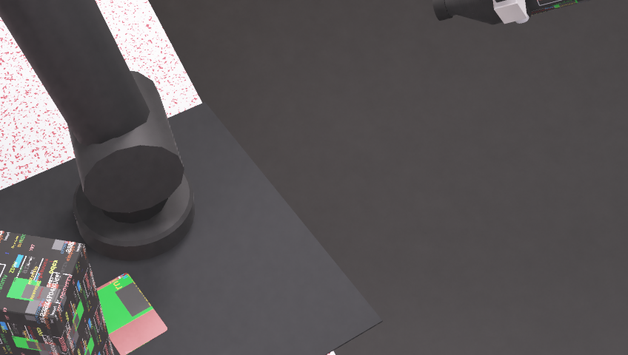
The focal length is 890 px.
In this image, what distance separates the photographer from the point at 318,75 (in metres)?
2.37

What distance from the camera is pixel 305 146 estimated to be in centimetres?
220.5

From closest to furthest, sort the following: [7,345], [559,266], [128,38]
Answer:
1. [7,345]
2. [128,38]
3. [559,266]

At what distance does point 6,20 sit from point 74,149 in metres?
0.19

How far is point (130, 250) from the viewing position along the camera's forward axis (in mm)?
945

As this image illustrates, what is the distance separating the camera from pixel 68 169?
3.417 feet

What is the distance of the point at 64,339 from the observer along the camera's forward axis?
0.71m

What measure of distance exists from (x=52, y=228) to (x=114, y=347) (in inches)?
6.71

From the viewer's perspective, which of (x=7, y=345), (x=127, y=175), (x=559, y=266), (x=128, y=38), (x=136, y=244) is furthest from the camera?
(x=559, y=266)

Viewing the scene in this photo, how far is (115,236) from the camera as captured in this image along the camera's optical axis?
942 millimetres

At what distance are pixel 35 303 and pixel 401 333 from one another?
50.66 inches

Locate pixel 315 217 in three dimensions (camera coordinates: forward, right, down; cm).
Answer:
(206.8, 0.3, 9.2)

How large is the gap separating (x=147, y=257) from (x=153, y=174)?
0.12 m

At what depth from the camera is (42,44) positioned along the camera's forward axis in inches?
29.00

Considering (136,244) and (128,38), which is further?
(128,38)

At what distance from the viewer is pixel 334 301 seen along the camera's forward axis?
0.94 meters

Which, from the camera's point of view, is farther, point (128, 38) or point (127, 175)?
point (128, 38)

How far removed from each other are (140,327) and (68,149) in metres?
0.27

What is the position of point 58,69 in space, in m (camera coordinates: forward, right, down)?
(0.763, -0.219, -0.092)

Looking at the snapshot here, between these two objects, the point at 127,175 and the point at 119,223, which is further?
the point at 119,223

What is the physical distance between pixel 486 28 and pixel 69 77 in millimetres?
1911

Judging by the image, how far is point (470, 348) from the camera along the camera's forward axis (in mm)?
1868

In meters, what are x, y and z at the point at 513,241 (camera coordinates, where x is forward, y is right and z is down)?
(2.050, 0.460, 0.148)
